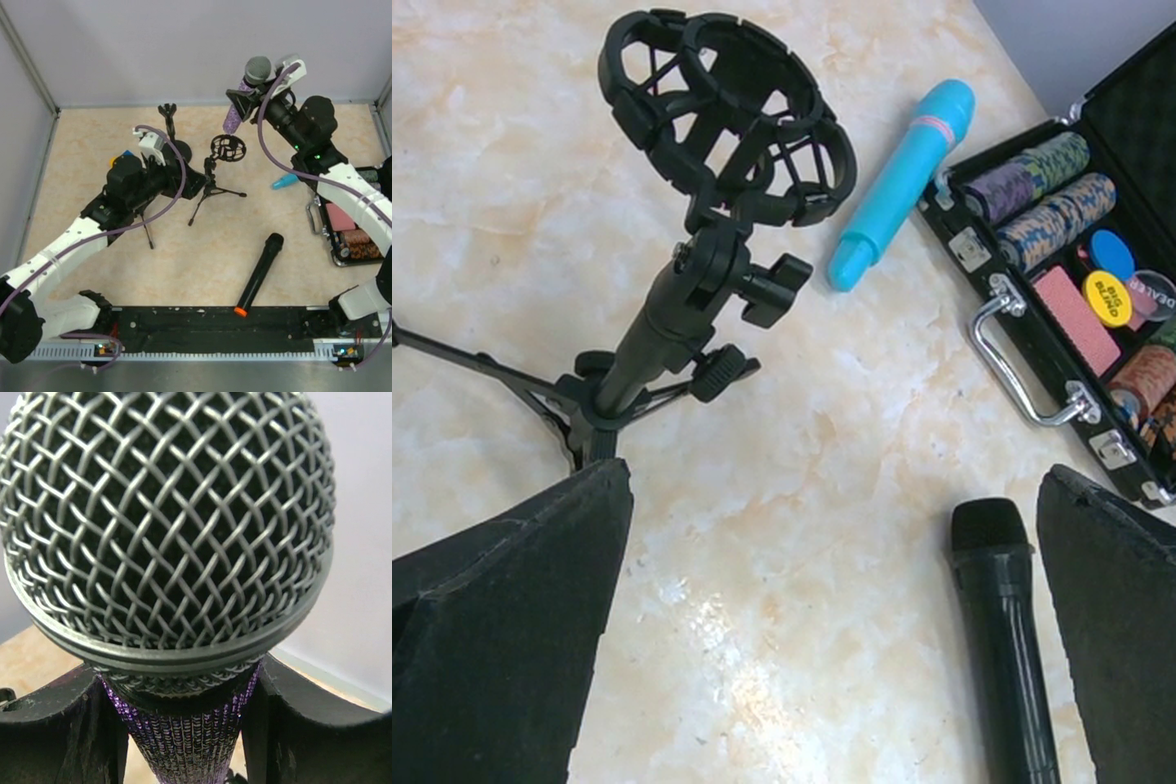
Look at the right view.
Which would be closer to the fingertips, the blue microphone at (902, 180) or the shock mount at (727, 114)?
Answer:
the shock mount
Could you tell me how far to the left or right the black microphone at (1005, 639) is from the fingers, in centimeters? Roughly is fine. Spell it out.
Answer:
right by ten centimetres
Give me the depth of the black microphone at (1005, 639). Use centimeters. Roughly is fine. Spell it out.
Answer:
forty centimetres
